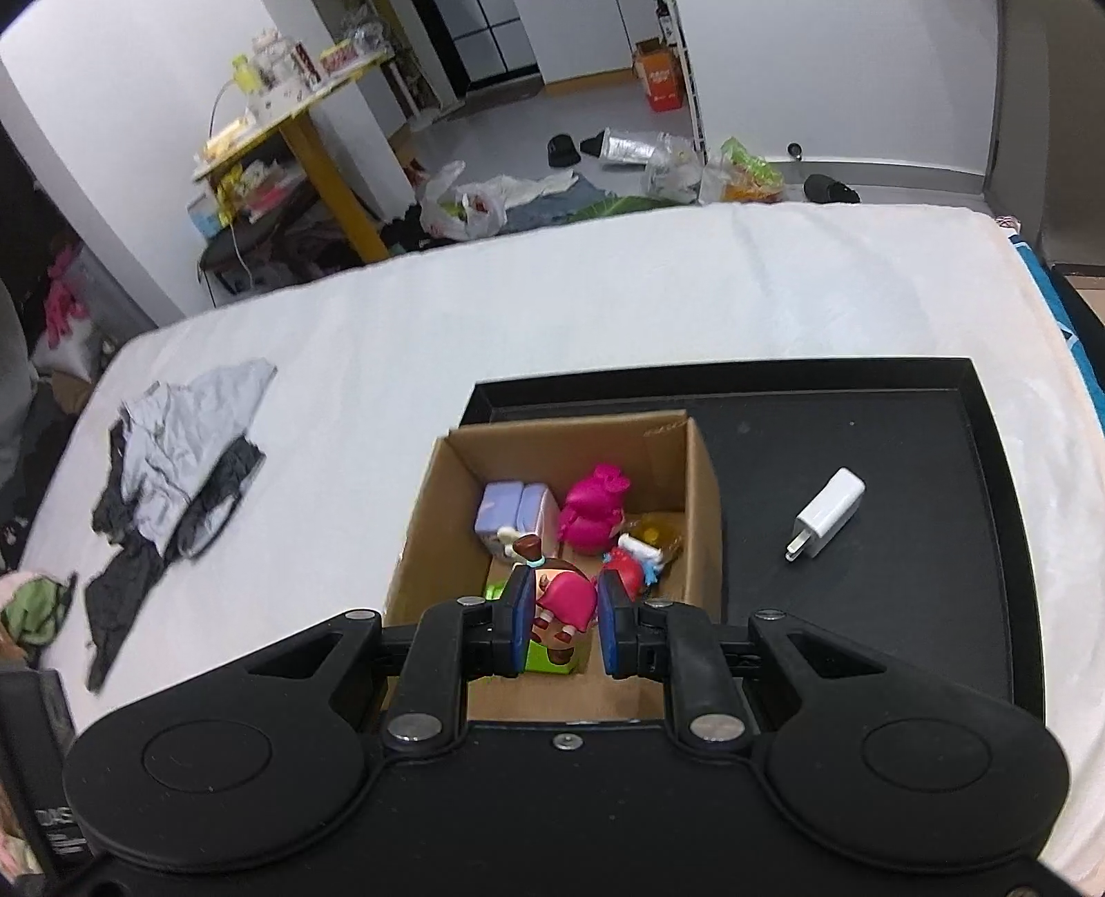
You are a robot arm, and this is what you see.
To bring the black tray at (898, 553) to the lavender block at (509, 509), should the robot move it toward the left or the right side of the image?
Answer:
Left.
Which direction, right or left, gets the white charger over to the pink toy?
Answer:
Left.
Moving the black tray at (898, 553) toward the open cardboard box at (702, 497): is that a move to the left or to the right in this view?
Answer:
Left.
